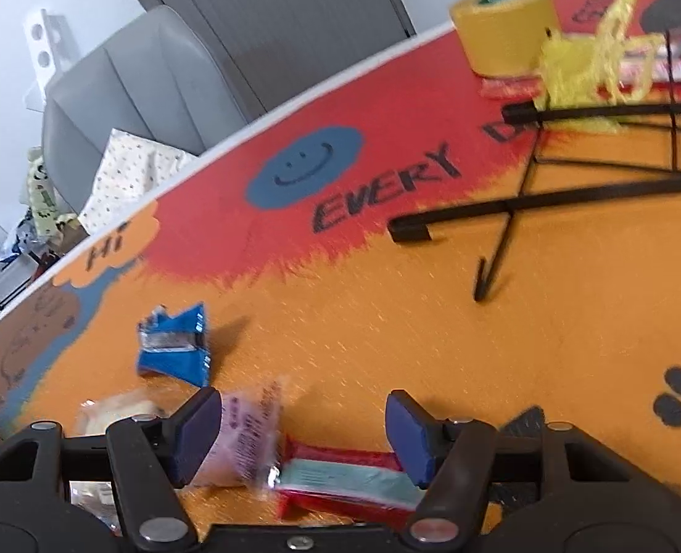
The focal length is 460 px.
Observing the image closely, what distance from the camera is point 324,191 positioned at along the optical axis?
0.30m

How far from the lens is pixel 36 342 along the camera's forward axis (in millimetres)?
362

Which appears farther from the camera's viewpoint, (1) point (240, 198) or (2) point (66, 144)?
(2) point (66, 144)

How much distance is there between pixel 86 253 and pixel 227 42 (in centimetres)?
150.1

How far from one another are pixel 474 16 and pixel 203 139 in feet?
2.45

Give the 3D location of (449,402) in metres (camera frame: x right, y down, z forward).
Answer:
(0.042, 0.047, 0.167)

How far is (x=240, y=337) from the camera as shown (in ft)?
0.79

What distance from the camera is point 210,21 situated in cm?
155.1

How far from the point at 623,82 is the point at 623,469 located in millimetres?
238

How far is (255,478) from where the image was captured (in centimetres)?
15.7

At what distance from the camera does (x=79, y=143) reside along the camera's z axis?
34.78 inches

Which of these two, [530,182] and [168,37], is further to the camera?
[168,37]

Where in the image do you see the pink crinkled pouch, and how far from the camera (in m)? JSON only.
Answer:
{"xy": [248, 436], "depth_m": 0.165}

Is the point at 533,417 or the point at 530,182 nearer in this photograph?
the point at 533,417

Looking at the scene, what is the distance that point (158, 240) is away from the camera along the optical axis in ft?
1.21

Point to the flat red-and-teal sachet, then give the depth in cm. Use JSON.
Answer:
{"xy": [343, 483], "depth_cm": 14.2}

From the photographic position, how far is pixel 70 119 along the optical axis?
0.87m

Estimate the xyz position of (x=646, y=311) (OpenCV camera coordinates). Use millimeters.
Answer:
(120, 13, 151)

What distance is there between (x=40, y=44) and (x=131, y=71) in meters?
0.96
